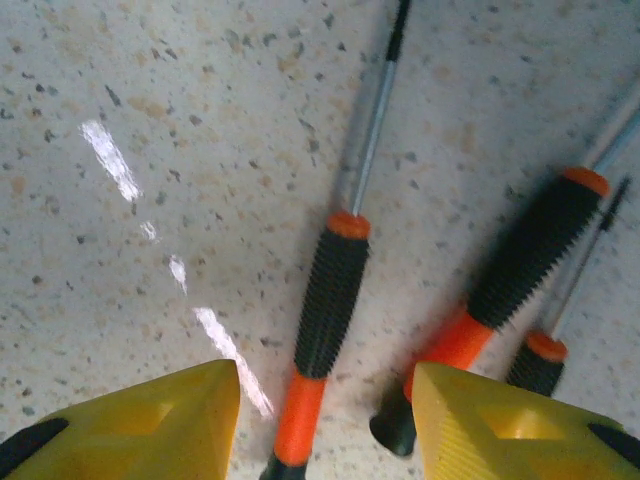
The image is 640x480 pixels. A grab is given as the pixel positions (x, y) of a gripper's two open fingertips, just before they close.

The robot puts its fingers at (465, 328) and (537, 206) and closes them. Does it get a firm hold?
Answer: No

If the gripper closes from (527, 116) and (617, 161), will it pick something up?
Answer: No

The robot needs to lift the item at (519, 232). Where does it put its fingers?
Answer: [[452, 247], [549, 291]]

